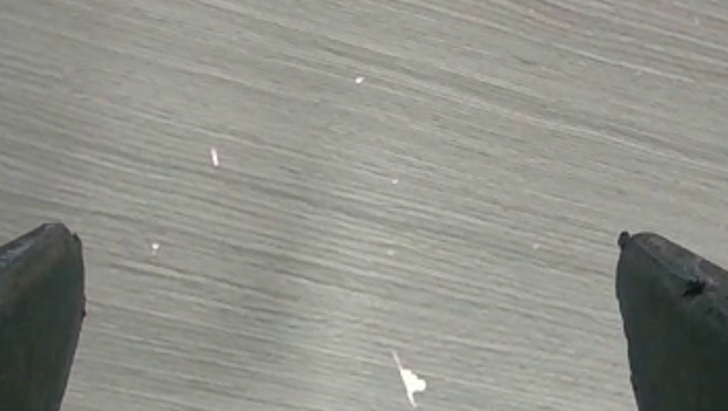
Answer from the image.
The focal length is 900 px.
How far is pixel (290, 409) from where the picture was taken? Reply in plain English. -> Its depth is about 14.2 in.
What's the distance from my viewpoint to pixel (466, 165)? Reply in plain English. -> About 15.3 in from the camera.
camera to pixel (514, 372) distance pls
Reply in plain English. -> Somewhere near 15.1 in.
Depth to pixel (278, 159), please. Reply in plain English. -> Estimated at 14.6 in.
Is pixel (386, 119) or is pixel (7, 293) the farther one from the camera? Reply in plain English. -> Pixel (386, 119) is further.
